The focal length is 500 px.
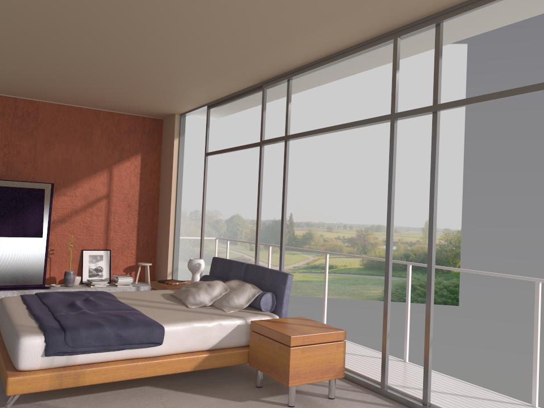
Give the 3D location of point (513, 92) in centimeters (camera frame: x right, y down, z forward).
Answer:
(164, -76, 340)

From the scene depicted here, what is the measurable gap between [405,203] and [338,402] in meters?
21.3

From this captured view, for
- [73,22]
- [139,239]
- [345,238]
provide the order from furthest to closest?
[345,238]
[139,239]
[73,22]

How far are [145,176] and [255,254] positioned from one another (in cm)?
346

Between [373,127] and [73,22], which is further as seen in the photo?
[373,127]

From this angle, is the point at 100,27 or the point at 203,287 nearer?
the point at 100,27

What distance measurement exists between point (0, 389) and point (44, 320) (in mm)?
713

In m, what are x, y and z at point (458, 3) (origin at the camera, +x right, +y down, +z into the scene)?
(1.42, -1.52, 3.80)

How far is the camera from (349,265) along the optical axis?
24.7m

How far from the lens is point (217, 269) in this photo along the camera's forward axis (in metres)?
6.07

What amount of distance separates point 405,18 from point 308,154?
21046 mm

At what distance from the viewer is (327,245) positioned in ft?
81.5

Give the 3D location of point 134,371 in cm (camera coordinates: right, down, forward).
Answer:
(-106, 130, 388)

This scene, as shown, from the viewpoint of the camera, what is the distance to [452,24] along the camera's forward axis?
165 inches

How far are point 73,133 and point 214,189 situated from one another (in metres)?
17.6

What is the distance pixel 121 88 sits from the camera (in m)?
6.88

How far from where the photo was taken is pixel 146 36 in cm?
480

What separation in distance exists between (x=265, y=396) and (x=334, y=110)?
22042 millimetres

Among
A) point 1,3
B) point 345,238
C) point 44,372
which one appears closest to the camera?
point 44,372

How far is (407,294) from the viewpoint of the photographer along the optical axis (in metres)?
5.10

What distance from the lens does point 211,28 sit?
4.53m

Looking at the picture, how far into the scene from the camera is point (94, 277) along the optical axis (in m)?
8.21
